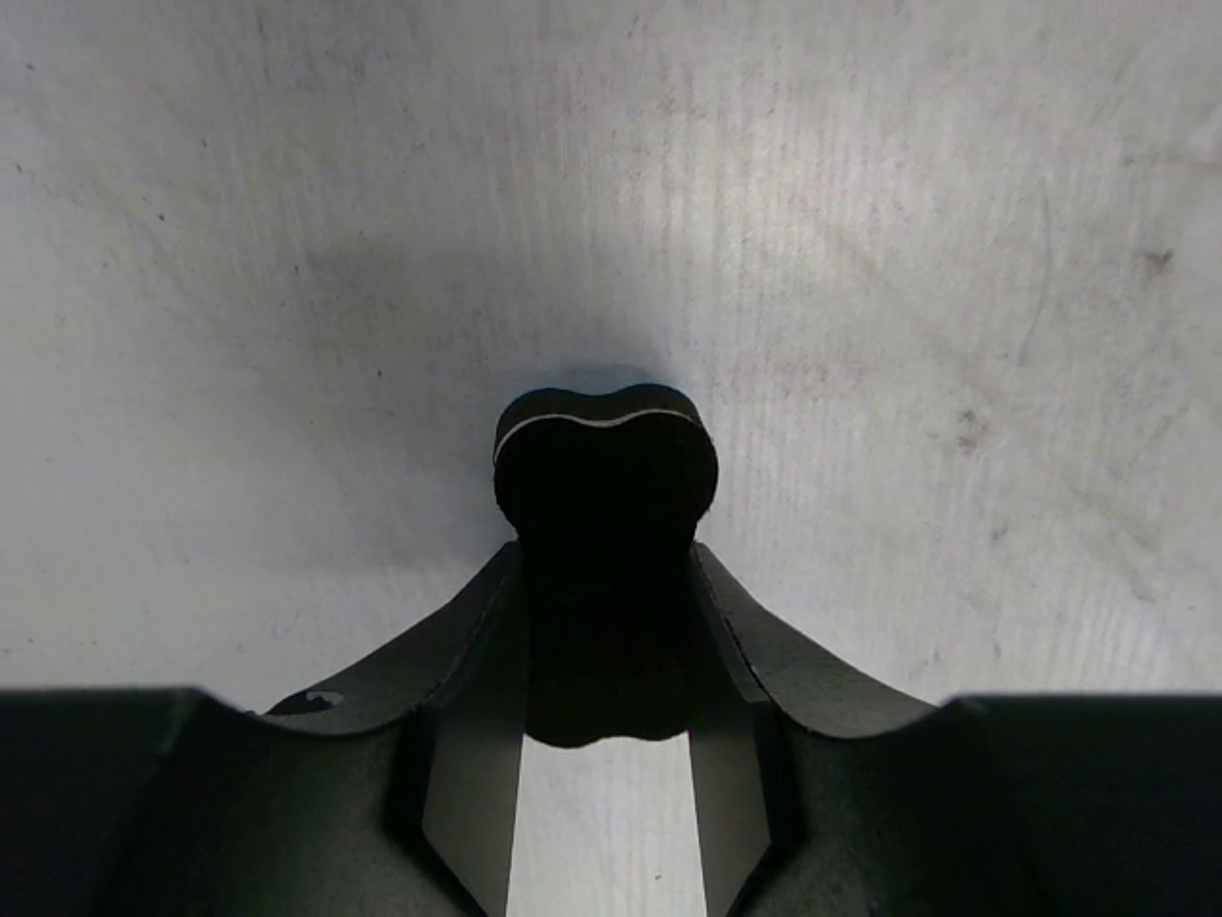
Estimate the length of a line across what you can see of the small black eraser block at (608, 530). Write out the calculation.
True size ≈ 7.0 cm
Edge pixels: (603, 396), (616, 733)
Size in pixels = √((616 - 603)² + (733 - 396)²) = 337 px
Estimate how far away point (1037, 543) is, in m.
0.178
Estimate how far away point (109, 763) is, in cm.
3.3
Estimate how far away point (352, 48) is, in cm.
12.5
